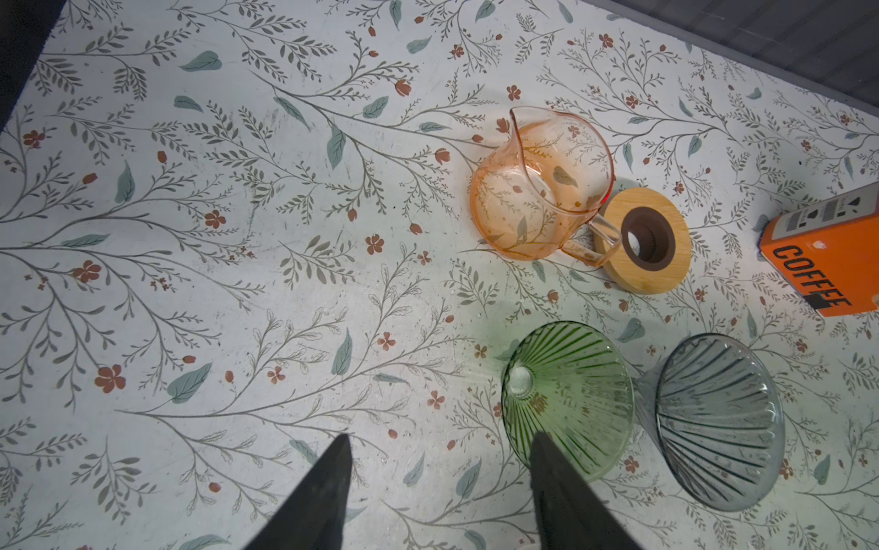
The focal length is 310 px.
Query: If the arm was aimed at the green dripper @ (x=568, y=400) but stopped at the grey dripper @ (x=718, y=418), on which side of its target did it miss, right or left?
Result: right
Query: If the two objects switched spots, which would shift right in the camera's view, the grey dripper @ (x=718, y=418) or the green dripper @ (x=568, y=400)?
Result: the green dripper
